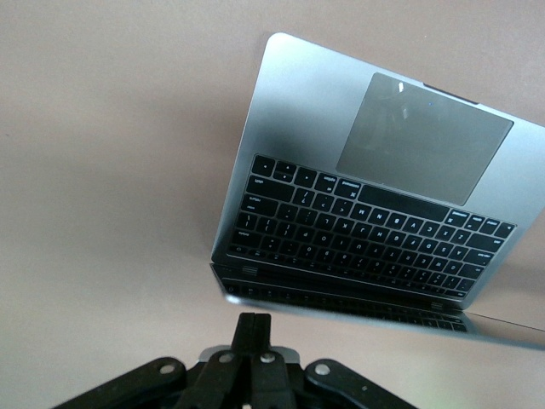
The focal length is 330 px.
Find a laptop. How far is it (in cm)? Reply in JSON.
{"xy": [383, 193], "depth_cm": 29.9}
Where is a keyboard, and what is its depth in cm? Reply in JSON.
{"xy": [305, 219], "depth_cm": 30.5}
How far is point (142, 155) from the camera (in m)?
0.27
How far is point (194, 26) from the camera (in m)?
0.23
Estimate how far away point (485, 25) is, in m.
0.25
